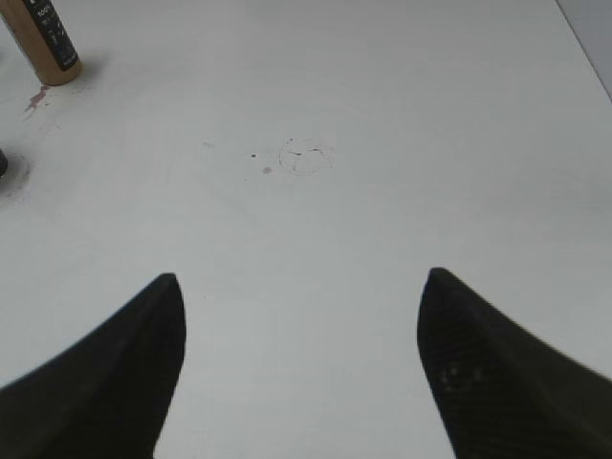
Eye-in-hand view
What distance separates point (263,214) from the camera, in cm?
41.2 cm

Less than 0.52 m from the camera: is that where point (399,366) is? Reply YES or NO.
YES

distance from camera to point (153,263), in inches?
15.4 in

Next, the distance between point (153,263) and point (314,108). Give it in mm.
224 mm

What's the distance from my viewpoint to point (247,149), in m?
0.458 m

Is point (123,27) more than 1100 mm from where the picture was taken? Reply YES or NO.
NO

